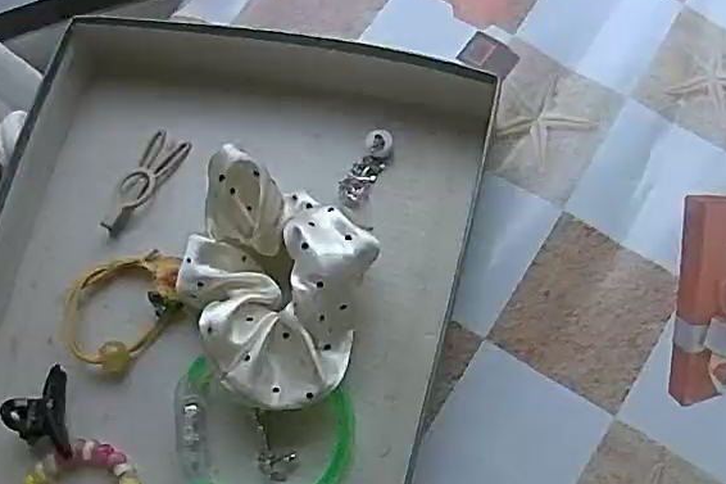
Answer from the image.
Prompt: Would the white dotted scrunchie make it through a 0.06 m-wide passage? True or false?
Response: false

Prompt: Say the depth of the white dotted scrunchie. I need it in m. Reply in plain English.
Response: Somewhere near 0.302 m.

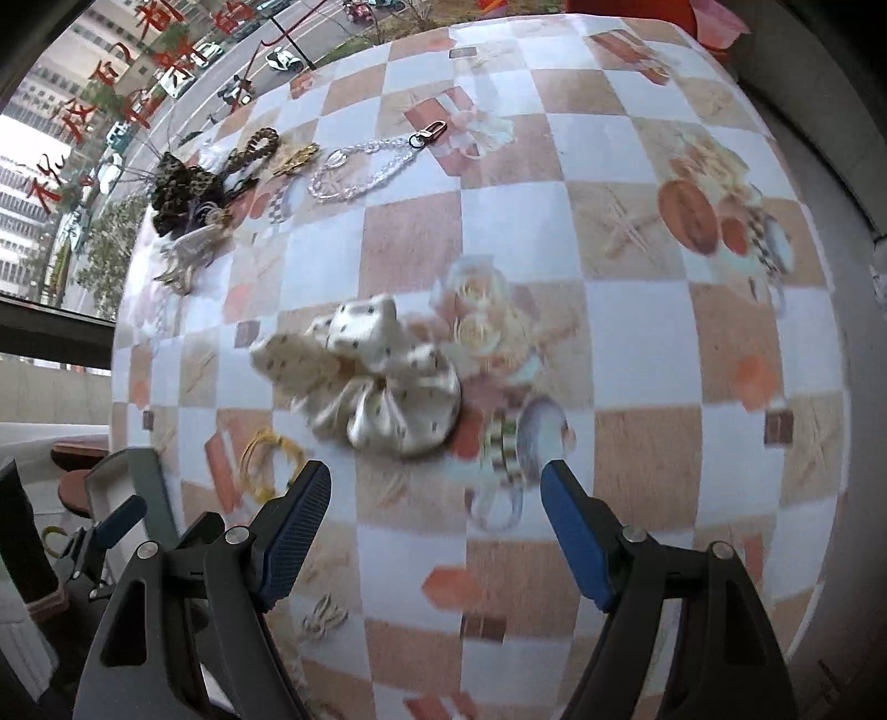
Prompt: Would the cream scrunchie make it through a 0.2 m-wide passage? True or false?
Response: true

Prompt: Say the depth of the cream scrunchie. I need it in m. Reply in plain English.
Response: Somewhere near 0.166 m.

